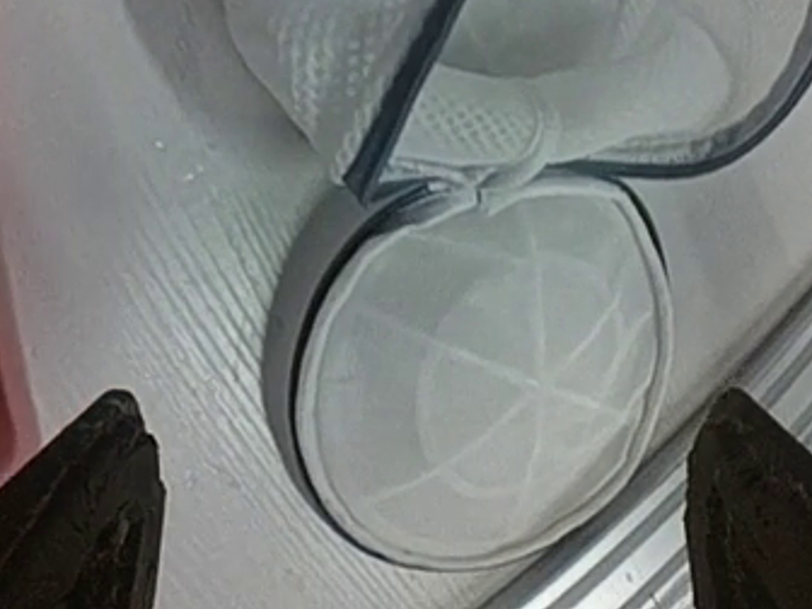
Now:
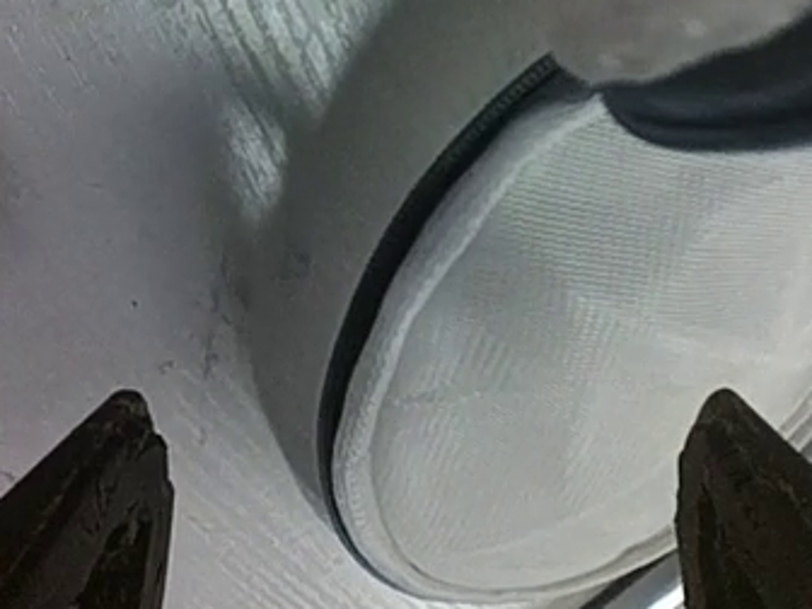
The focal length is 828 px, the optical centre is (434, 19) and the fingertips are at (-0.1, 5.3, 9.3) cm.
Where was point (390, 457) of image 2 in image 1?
[324, 418]
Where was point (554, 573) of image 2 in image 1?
[446, 548]
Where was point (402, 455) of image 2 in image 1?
[331, 418]
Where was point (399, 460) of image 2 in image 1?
[330, 421]
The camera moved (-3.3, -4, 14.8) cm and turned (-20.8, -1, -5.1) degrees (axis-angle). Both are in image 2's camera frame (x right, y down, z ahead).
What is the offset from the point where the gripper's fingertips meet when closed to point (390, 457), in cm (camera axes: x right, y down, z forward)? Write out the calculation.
Same point in image 1: (324, 418)
Lens distortion: significant, but it mostly cancels in the depth
Without the rotation = (324, 418) rotated by (20.8, 1, 5.1) degrees = (329, 81)
Parallax in y = 81 − 457 = -376 px
Pixels from centre = 81 − 19 = 62 px
Depth = (focal length × move down − pixels from centre × move ahead) ÷ parallax = (828 × (-4) − 62 × 14.8) ÷ (-376) = (-3312 − 917.6) ÷ (-376) = -4229.6 ÷ (-376) = 11.2 cm
Right of the camera ≈ -0.7 cm
Down from the camera ≈ 6.6 cm
Offset = (right, down, depth) − fingertips = (-0.7, 6.6, 11.2) − (-0.1, 5.3, 9.3) = (-0.6, 1.3, 1.9) cm
Between the fingers? no
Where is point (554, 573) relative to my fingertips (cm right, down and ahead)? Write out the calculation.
Same point in image 1: (446, 548)
Lens distortion: significant, but it mostly cancels in the depth
Without the rotation = (446, 548) rotated by (20.8, 1, 5.1) degrees = (430, 192)
Parallax in y = 192 − 573 = -381 px
Pixels from centre = 192 − 19 = 173 px
Depth = (focal length × move down − pixels from centre × move ahead) ÷ parallax = (828 × (-4) − 173 × 14.8) ÷ (-381) = (-3312 − 2560.4) ÷ (-381) = -5872.4 ÷ (-381) = 15.4 cm
Right of the camera ≈ 2.7 cm
Down from the camera ≈ 12.3 cm
Offset = (right, down, depth) − fingertips = (2.7, 12.3, 15.4) − (-0.1, 5.3, 9.3) = (2.8, 7.0, 6.1) cm
Between the fingers? no
